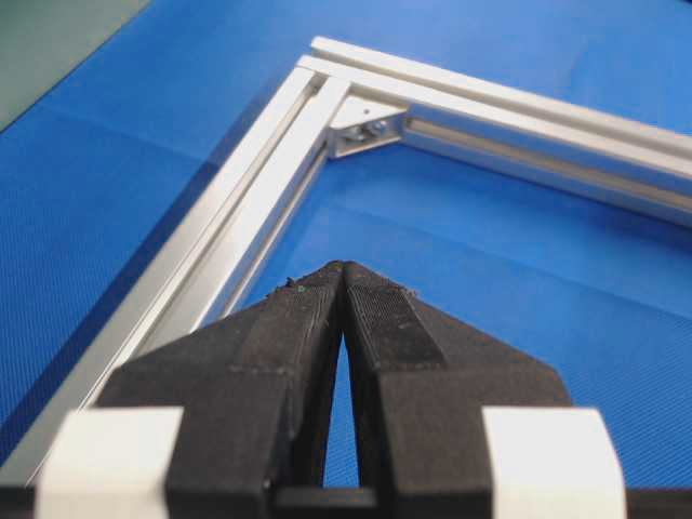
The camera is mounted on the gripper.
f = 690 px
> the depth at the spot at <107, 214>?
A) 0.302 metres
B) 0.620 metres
A) 0.302 metres
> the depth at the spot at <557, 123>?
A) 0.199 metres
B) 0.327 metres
B) 0.327 metres
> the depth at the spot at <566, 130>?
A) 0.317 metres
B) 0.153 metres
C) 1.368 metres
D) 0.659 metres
A) 0.317 metres
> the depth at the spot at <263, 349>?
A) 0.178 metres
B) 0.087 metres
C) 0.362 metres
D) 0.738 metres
B) 0.087 metres
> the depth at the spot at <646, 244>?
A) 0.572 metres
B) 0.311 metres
B) 0.311 metres
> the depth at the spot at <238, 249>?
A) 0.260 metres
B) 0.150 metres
A) 0.260 metres
